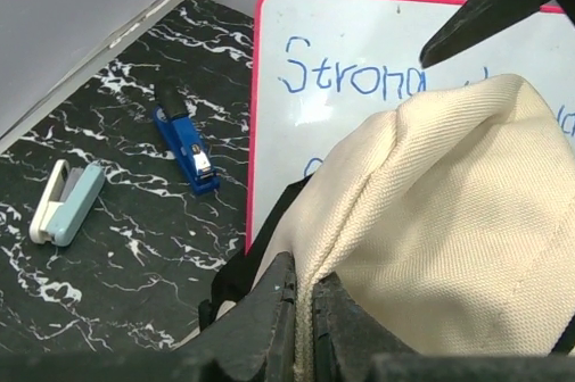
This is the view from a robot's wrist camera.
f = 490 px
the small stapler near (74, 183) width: 5.1 cm
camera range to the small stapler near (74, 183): 55.5 cm
